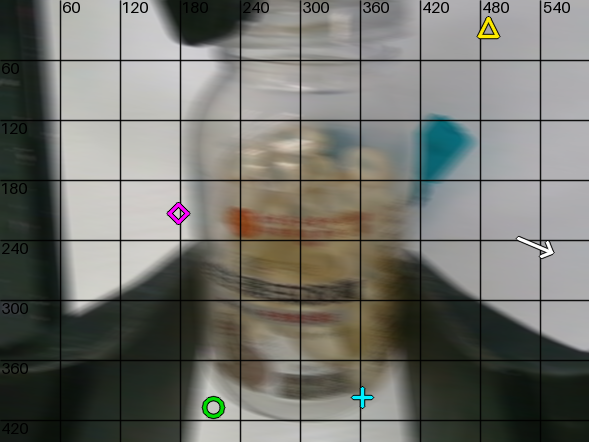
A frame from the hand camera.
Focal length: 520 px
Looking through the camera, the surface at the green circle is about 33.7 cm away.
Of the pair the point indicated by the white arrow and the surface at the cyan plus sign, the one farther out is the point indicated by the white arrow.
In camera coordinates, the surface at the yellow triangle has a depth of 36.3 cm.
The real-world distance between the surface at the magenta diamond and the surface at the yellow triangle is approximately 25.9 cm.
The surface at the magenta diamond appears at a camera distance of 35.4 cm.
